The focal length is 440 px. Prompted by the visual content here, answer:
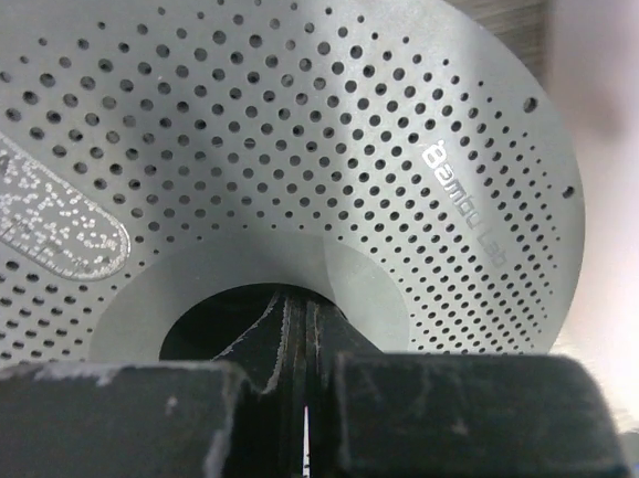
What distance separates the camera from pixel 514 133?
122mm

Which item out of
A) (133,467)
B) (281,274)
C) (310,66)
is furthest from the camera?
(281,274)

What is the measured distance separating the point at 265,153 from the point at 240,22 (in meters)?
0.029

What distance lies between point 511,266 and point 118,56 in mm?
126

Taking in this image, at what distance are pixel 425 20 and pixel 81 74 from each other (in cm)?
7.8

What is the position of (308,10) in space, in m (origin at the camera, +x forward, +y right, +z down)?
(0.094, -0.002, -0.050)

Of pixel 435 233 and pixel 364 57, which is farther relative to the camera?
pixel 435 233

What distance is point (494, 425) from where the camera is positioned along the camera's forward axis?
32 millimetres

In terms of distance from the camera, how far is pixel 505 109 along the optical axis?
4.63 inches

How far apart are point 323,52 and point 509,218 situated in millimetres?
77

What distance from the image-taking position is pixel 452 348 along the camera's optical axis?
0.493 feet

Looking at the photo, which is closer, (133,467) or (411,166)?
(133,467)

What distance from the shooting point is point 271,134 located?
0.104m

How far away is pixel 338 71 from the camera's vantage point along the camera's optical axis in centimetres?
10.2

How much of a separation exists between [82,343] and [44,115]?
0.198ft

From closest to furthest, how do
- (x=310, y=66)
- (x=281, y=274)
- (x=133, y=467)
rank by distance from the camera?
(x=133, y=467) < (x=310, y=66) < (x=281, y=274)

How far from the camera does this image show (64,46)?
0.085 meters

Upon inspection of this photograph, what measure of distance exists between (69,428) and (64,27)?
0.273ft

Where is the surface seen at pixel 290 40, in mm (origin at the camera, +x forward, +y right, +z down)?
(96, -7, -44)

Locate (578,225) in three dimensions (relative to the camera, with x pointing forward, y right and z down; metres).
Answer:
(0.145, 0.086, -0.004)

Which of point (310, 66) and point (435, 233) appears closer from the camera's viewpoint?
point (310, 66)

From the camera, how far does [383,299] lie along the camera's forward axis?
0.134 meters

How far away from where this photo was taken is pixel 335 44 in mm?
98
